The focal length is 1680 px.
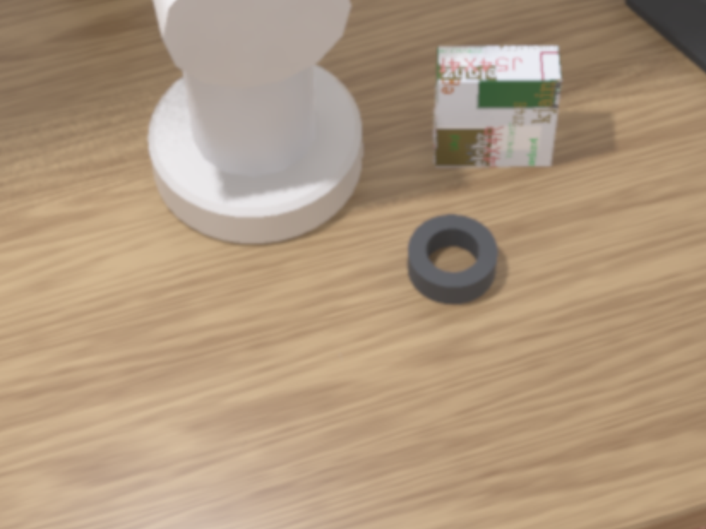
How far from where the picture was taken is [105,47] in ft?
3.710

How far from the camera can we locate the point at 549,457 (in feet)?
3.105

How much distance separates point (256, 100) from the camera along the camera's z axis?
964mm

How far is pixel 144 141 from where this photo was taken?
1083 millimetres

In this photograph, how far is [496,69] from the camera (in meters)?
1.004
